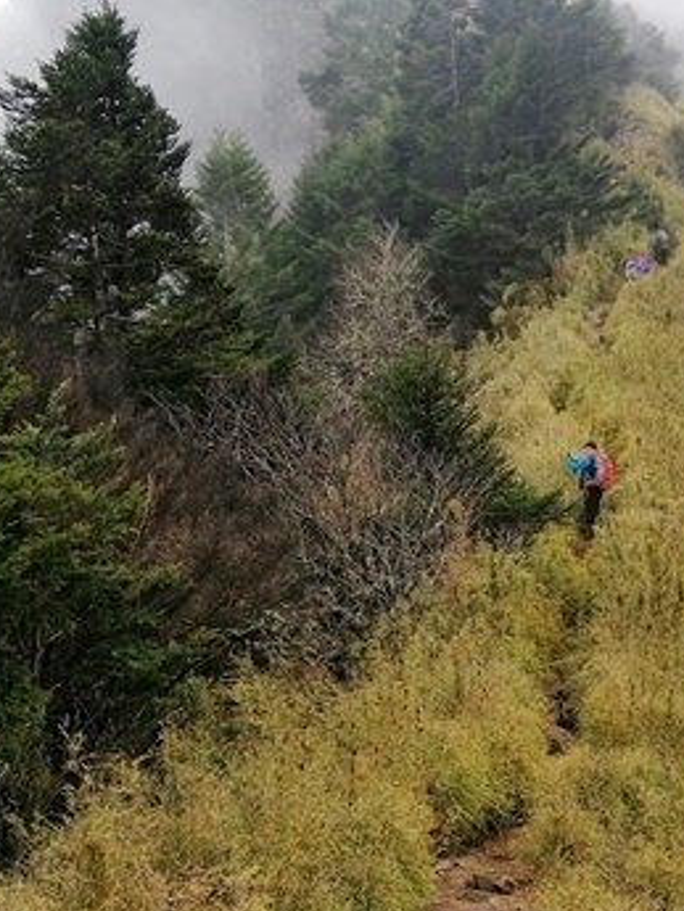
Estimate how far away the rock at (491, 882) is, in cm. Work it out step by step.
Endpoints: (466, 880), (516, 887)
Actual size: about 37.2 cm
Size in pixels = sqrt((516 - 466)^2 + (887 - 880)^2) = 50 px
Focal length: about 1130 px
Depth = focal length * actual size / size in pixels = 1130 * 37.2 / 50 = 840.7 cm
